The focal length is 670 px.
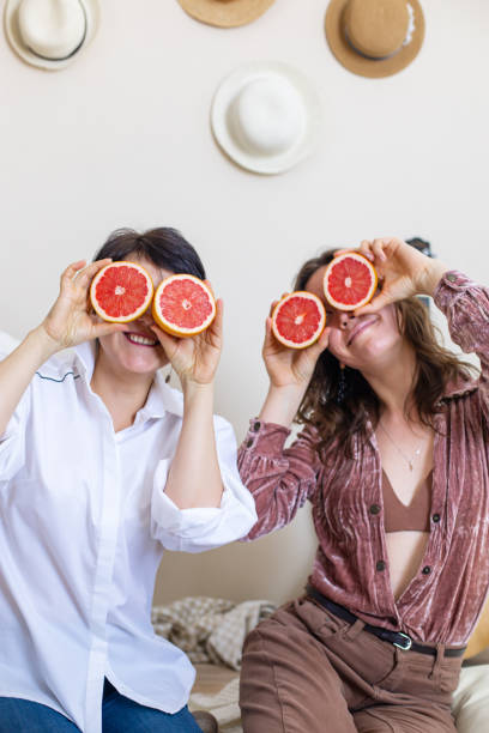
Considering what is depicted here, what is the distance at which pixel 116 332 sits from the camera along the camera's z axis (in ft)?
6.68

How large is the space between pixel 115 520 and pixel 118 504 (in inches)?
1.7

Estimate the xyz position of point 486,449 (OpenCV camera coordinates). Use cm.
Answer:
(79, 27, 221)

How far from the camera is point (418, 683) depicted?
2066mm

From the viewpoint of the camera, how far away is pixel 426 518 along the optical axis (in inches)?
85.7

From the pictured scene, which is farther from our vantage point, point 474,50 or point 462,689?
point 474,50

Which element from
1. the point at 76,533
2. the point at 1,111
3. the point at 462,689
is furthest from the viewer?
the point at 1,111

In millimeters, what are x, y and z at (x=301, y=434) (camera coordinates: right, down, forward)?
(214, 254, 2523)

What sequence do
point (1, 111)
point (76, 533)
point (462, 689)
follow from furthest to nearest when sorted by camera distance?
point (1, 111), point (462, 689), point (76, 533)

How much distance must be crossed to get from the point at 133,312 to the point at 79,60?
183 centimetres

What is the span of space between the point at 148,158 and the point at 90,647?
2.24 metres

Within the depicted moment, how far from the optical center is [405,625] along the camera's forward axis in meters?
2.08

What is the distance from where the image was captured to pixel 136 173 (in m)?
3.22

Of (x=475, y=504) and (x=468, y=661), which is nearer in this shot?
(x=475, y=504)

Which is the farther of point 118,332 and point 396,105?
point 396,105

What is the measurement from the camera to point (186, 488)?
74.6 inches

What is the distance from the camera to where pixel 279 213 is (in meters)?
3.28

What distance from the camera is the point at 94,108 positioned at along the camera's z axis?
126 inches

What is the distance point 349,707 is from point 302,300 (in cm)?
134

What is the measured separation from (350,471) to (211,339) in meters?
0.67

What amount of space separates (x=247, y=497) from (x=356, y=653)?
603 mm

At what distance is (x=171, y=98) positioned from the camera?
3.23 metres

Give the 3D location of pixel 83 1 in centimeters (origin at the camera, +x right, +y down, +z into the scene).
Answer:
(-74, -168, 310)
